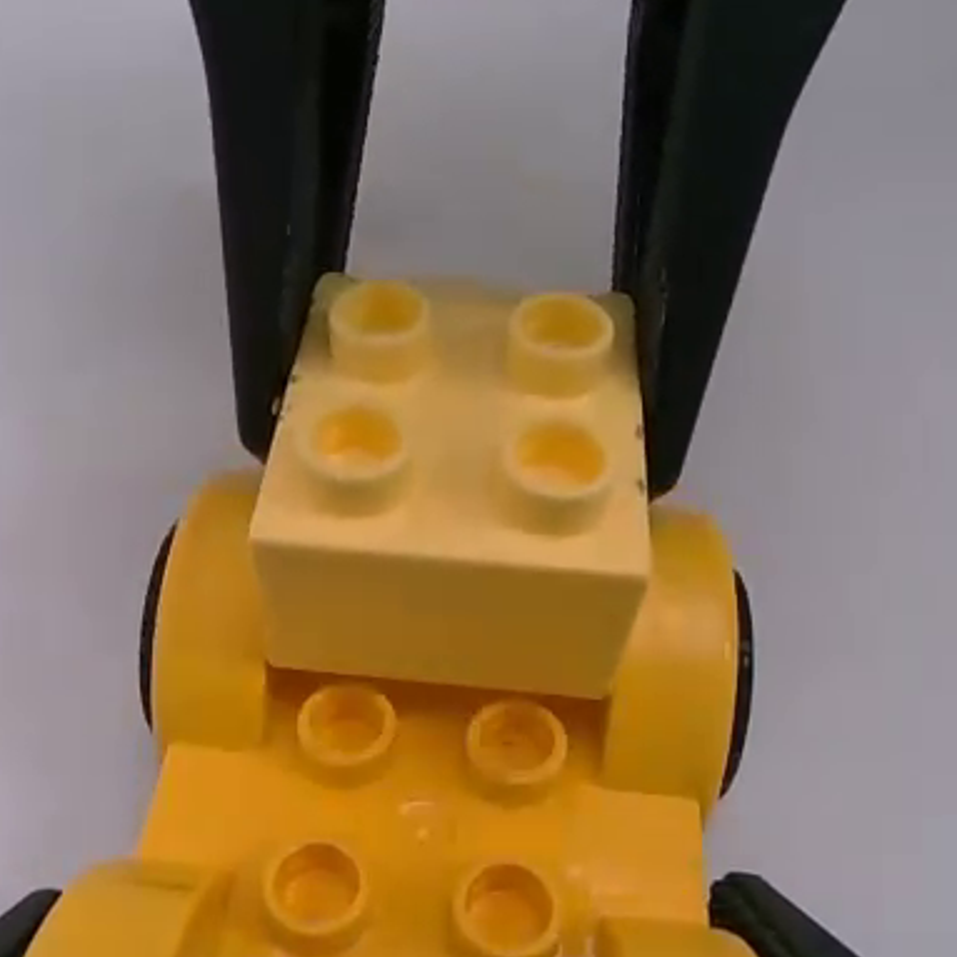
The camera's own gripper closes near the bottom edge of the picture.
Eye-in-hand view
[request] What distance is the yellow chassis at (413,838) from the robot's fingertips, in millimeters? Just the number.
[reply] 12
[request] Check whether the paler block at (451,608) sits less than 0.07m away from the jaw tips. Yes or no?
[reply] yes
